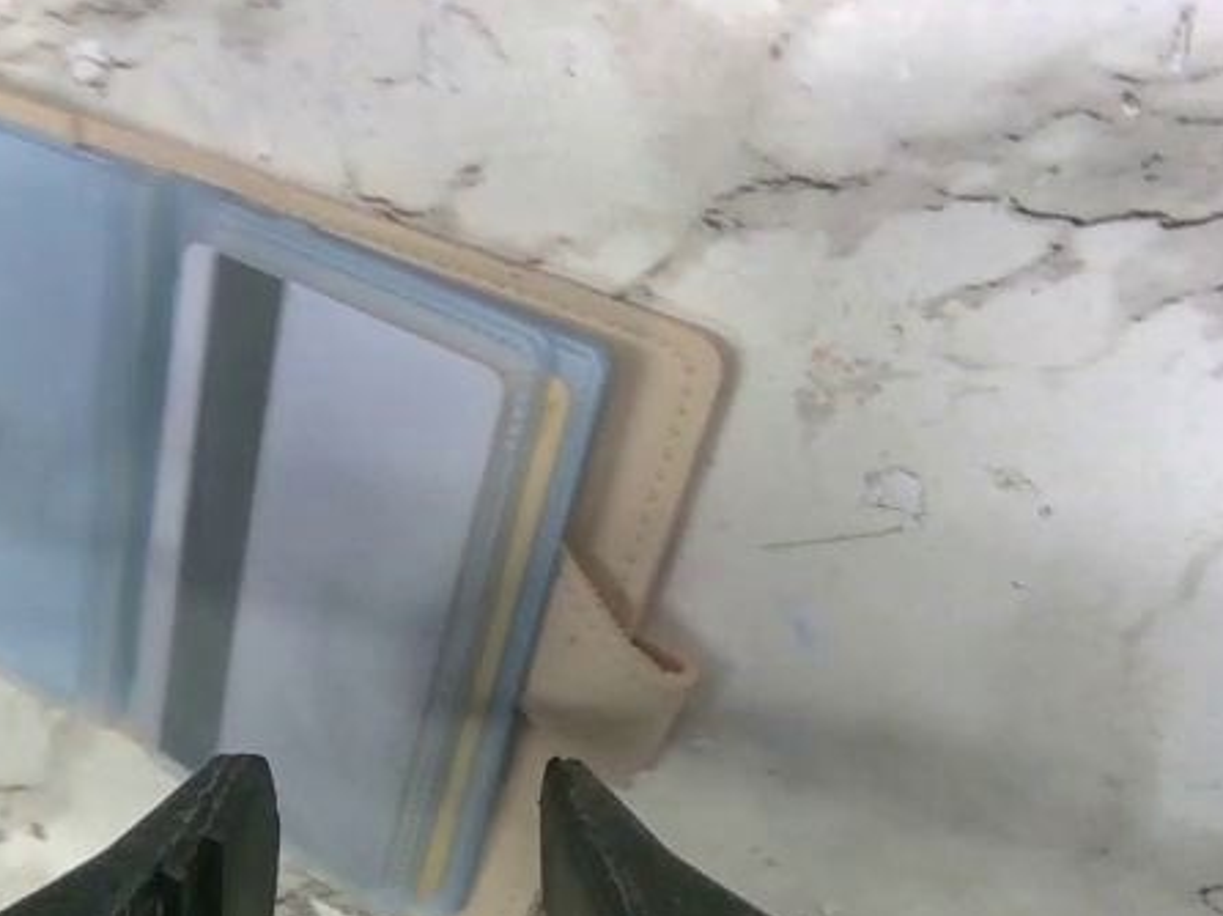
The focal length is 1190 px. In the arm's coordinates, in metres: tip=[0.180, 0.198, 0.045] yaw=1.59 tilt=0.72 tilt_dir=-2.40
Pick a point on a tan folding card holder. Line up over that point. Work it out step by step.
Tan folding card holder: at (612, 681)
Going straight down, the gripper lands at: (494, 713)
Error right in the image ≈ 0.016 m
Error up in the image ≈ 0.007 m
Image right, in the arm's axes = (cos(yaw), sin(yaw)) = (cos(1.59), sin(1.59)) = (-0.019, 1.000)
Image up, in the arm's axes = (-sin(yaw), cos(yaw)) = (-1.000, -0.019)
Move = error right × image right + error up × image up = 0.016 × (-0.019, 1.000) + 0.007 × (-1.000, -0.019) = (-0.007, 0.016) m
Goal = tip + move = (0.180, 0.198) + (-0.007, 0.016) = (0.173, 0.214) m
Distance to move = √((-0.007)² + 0.016²) = 0.017 m
Already lined up (within 0.02 m)? 0.017 < 0.02, so yes
